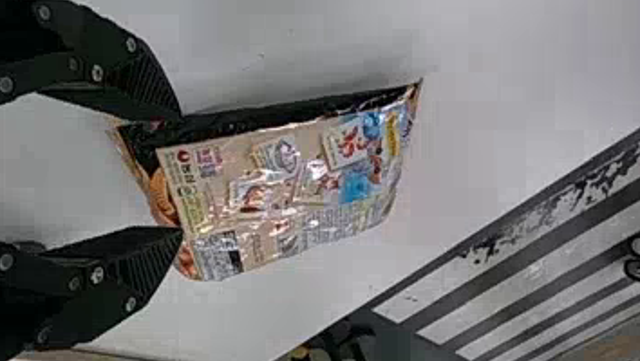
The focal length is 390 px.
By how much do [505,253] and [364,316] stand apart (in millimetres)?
955

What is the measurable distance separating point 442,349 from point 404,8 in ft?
11.983

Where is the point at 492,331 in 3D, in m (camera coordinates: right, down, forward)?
(1.519, 1.333, 3.522)

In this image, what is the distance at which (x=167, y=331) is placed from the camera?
1.467ft

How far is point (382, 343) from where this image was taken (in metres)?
2.876

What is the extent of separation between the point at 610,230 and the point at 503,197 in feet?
9.503

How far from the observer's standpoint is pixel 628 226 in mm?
2805

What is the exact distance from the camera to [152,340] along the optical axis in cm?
45.0

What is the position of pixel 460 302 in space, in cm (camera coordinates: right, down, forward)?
(97.7, 85.5, 278.9)

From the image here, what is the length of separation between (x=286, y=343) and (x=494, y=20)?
487mm

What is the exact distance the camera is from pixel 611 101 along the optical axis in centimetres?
42.1

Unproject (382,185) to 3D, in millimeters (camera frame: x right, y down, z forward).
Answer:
(52, 4, 330)

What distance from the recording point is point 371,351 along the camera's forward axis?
2902 millimetres

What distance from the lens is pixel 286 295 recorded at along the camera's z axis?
476mm

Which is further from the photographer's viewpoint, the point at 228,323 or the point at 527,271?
the point at 527,271

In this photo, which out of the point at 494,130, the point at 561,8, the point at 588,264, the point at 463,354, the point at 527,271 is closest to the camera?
the point at 561,8

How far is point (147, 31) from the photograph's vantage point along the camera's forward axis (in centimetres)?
22.3

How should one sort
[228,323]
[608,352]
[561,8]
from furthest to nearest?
[608,352] → [228,323] → [561,8]

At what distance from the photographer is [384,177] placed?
1.065ft

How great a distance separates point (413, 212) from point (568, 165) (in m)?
0.210

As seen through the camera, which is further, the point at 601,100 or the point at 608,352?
the point at 608,352

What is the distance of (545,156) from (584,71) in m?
0.108

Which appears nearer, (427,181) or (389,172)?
(389,172)
